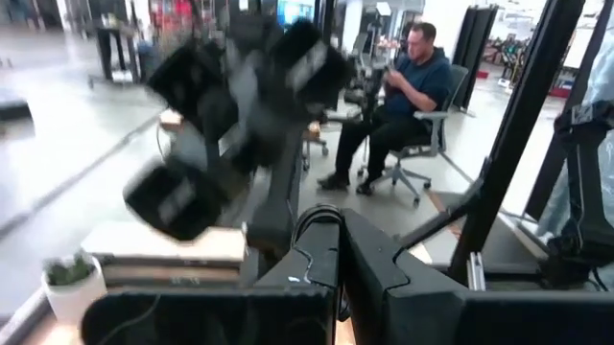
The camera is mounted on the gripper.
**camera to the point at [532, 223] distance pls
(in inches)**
About 97.3 in.

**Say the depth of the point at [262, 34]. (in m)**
About 0.279 m.

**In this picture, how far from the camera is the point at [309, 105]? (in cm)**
About 22.5 cm.

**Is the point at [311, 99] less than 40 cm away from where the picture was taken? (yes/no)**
Yes.

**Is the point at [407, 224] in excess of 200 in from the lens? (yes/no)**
No.

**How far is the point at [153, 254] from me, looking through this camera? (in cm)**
About 63.9 cm.

